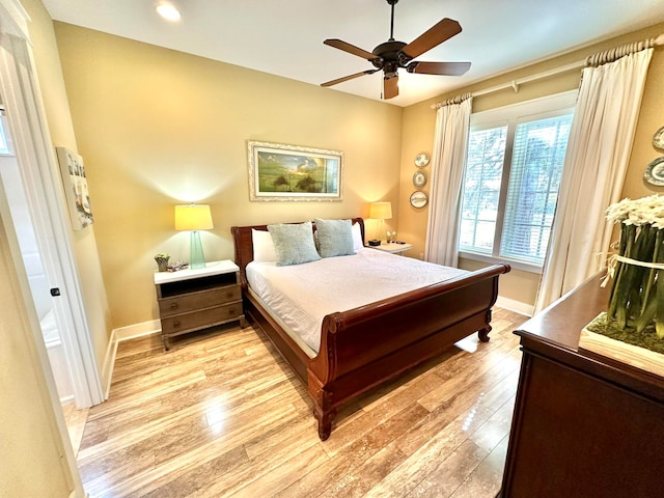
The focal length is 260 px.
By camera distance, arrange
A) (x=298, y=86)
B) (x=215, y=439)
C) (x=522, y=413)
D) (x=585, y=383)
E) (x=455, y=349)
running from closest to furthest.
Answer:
(x=585, y=383) → (x=522, y=413) → (x=215, y=439) → (x=455, y=349) → (x=298, y=86)

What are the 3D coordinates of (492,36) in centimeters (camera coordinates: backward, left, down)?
(-238, -144, -191)

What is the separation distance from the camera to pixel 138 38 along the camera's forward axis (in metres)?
2.41

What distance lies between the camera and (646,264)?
2.54ft

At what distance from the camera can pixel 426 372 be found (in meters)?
2.24

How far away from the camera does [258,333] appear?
285 cm

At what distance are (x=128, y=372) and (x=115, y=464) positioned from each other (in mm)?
910

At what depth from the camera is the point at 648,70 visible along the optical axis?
2244mm

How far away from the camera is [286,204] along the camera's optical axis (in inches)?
137

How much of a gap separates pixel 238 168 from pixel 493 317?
349 centimetres

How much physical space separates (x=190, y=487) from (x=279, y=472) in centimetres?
45

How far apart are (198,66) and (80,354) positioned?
2755 millimetres

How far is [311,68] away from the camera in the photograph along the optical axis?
2.96 m

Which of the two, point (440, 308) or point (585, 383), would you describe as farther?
point (440, 308)

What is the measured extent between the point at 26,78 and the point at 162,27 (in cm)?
126

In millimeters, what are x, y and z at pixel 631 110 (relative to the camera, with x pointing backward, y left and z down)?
(-2307, -2606, -1206)

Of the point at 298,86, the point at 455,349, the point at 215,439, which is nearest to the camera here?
the point at 215,439

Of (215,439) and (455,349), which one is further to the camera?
(455,349)

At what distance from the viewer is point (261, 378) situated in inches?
85.1

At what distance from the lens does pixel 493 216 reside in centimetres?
346

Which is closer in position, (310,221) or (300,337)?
(300,337)

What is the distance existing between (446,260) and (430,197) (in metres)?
0.98

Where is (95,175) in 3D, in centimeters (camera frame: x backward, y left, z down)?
(-242, 216, -67)
